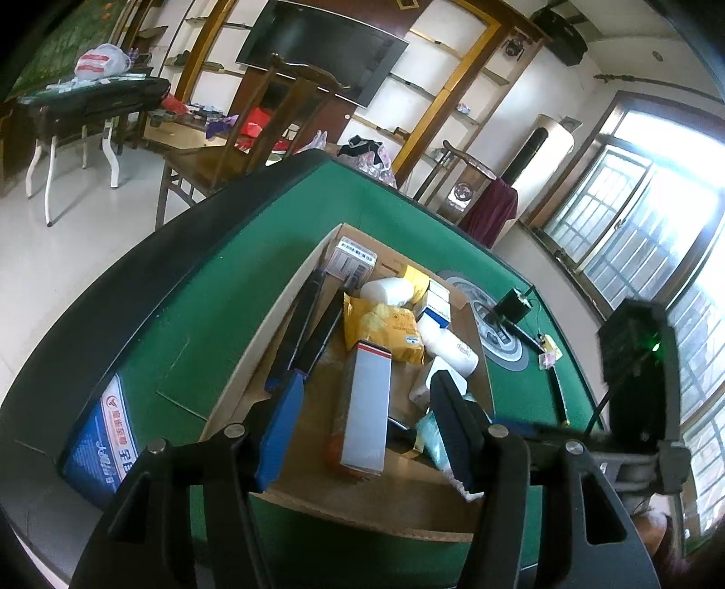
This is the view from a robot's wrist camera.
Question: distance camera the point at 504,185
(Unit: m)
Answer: 1.228

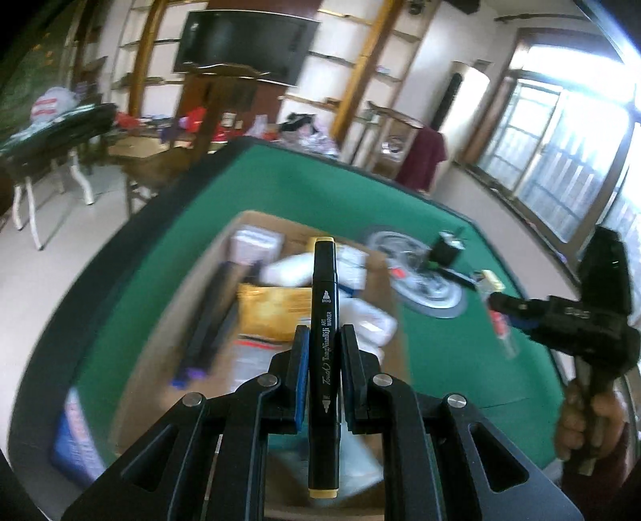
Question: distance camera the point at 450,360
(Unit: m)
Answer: 0.282

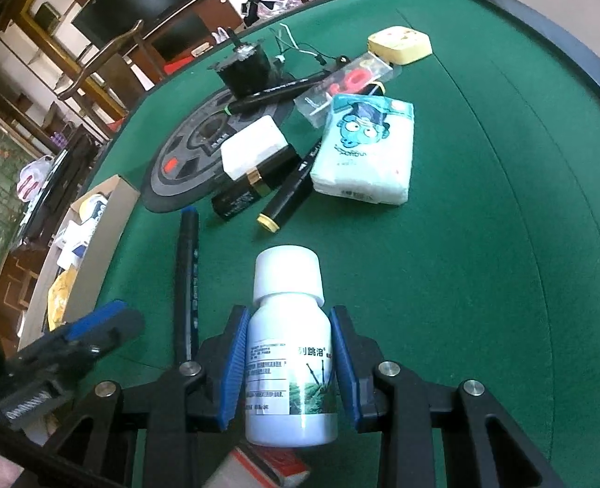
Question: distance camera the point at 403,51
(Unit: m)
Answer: 0.219

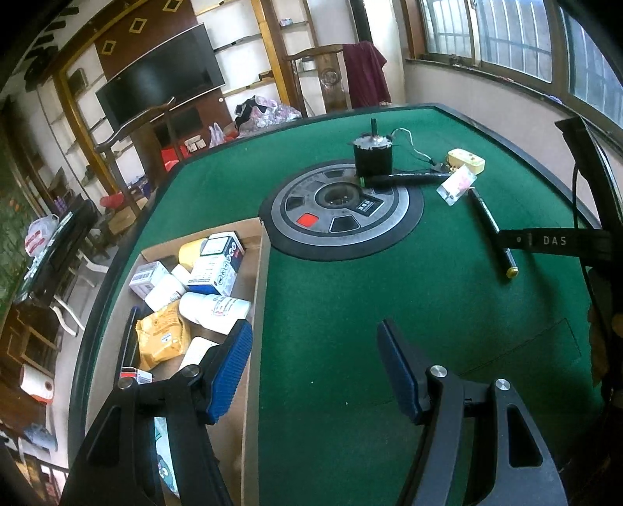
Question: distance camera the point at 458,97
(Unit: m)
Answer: 1.098

